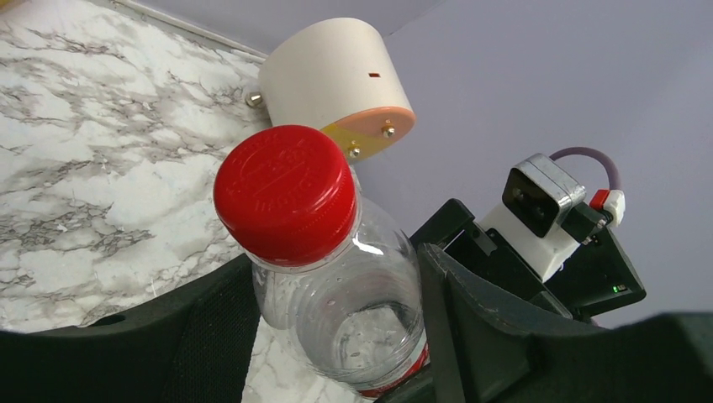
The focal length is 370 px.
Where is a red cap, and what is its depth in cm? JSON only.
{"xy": [283, 189], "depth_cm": 7.8}
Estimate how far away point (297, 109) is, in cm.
57.9
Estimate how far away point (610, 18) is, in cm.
69.0
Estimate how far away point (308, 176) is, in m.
0.080
